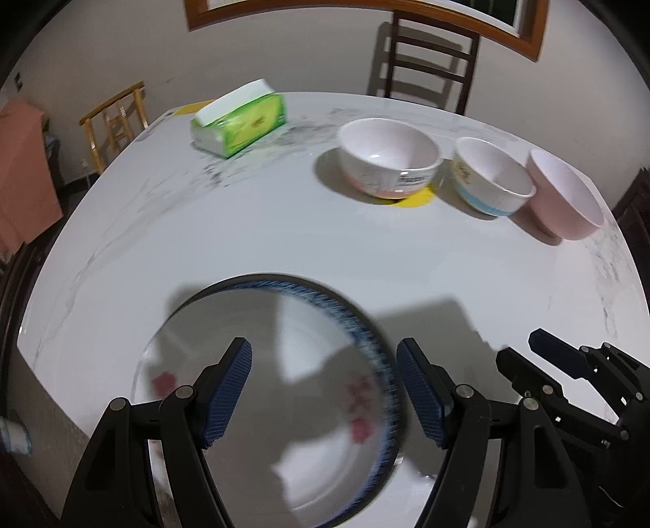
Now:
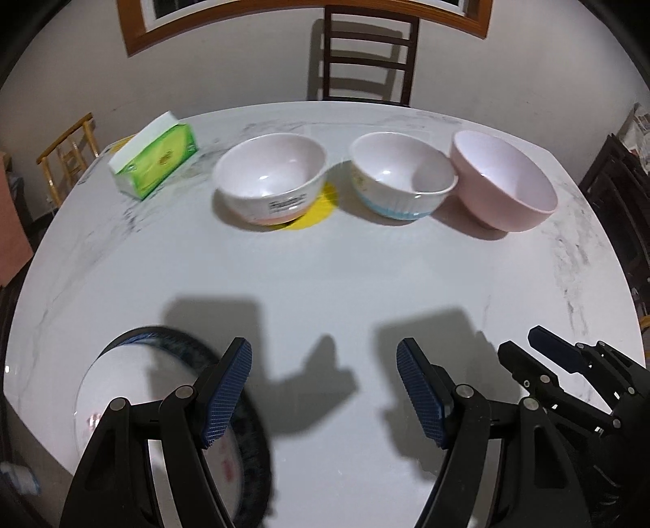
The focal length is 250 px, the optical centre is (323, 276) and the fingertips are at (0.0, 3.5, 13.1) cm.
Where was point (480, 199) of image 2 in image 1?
[547, 208]
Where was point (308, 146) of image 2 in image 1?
[416, 136]
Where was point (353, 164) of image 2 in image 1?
[460, 160]
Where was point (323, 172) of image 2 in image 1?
[441, 160]
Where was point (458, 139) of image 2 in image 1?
[534, 155]
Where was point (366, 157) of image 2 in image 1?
[468, 156]
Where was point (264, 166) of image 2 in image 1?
[377, 145]
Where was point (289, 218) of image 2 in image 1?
[402, 196]
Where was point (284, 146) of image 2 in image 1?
[395, 131]
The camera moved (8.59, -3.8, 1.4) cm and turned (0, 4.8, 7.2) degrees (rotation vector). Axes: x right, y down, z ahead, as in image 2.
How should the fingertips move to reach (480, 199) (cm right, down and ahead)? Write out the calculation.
In image 1: (547, 208)
Lens distortion: too large to triangulate
Depth ≈ 21.0 cm
Right of the camera ≈ 15.9 cm
Down from the camera ≈ -7.7 cm
Offset = (right, down, depth) - fingertips = (15.9, -7.7, 21.0) - (0.0, 3.5, 13.1) = (15.9, -11.2, 7.9) cm
Is that point where the fingertips would close? no
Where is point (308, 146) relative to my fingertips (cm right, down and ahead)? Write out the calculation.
In image 1: (416, 136)
Lens distortion: too large to triangulate
Depth ≈ 24.5 cm
Right of the camera ≈ -1.7 cm
Down from the camera ≈ -14.1 cm
Offset = (right, down, depth) - fingertips = (-1.7, -14.1, 24.5) - (0.0, 3.5, 13.1) = (-1.7, -17.6, 11.4) cm
Is that point where the fingertips would close? no
